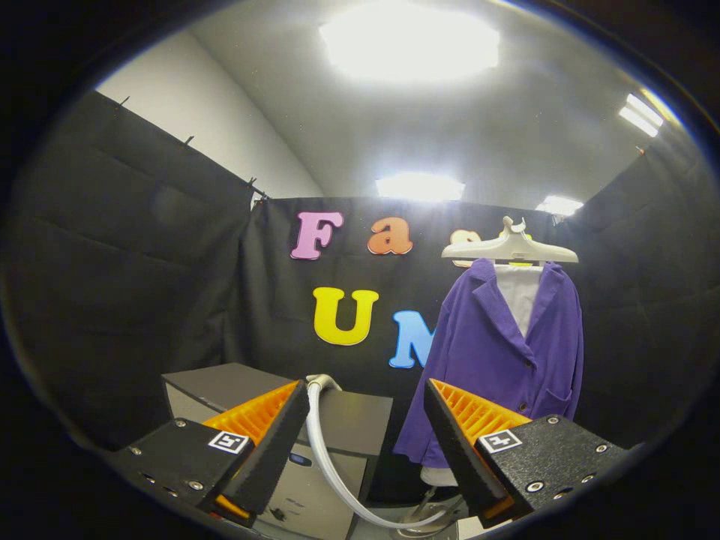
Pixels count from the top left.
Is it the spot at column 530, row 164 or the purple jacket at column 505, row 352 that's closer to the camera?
The purple jacket at column 505, row 352
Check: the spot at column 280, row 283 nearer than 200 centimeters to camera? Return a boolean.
True
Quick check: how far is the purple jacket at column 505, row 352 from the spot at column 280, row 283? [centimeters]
99 centimeters
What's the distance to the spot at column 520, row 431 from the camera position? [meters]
0.06 meters
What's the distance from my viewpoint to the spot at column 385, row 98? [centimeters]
151 centimeters
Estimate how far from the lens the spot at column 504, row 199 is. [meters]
2.89 meters
